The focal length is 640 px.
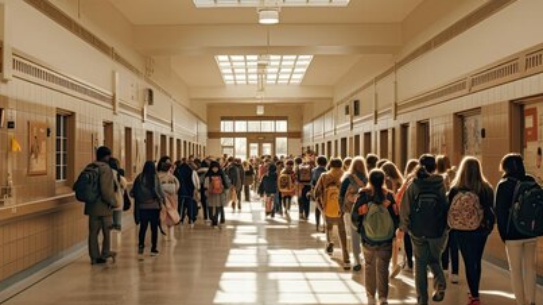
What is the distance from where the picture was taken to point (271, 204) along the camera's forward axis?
1600 cm

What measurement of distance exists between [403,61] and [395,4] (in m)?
1.67

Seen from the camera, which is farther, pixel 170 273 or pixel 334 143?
pixel 334 143

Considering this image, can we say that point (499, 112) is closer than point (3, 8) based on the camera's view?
No

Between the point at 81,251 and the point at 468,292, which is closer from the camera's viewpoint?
the point at 468,292

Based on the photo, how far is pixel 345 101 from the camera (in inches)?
852

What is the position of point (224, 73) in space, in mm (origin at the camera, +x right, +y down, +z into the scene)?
(-1691, -2822, 22884)

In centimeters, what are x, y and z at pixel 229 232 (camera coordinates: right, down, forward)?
(-83, 158, 1263)

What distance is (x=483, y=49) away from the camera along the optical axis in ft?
29.9

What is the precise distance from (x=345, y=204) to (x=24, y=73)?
4.27 m

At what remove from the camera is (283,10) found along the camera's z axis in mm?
12818

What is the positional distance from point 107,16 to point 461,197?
315 inches

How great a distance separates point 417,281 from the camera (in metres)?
6.33

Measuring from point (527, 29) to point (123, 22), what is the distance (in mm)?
8228

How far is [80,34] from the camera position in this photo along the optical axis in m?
10.2

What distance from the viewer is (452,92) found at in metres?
10.4

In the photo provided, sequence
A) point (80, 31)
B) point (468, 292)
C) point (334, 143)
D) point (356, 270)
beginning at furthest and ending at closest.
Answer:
point (334, 143) > point (80, 31) > point (356, 270) > point (468, 292)

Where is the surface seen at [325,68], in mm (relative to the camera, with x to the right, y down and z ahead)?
(1775, -2781, 21201)

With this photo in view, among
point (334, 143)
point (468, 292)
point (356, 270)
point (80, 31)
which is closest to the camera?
point (468, 292)

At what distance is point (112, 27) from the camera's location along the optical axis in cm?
1216

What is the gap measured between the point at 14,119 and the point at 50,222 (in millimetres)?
1904

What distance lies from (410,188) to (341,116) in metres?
16.5

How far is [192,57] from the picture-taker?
744 inches
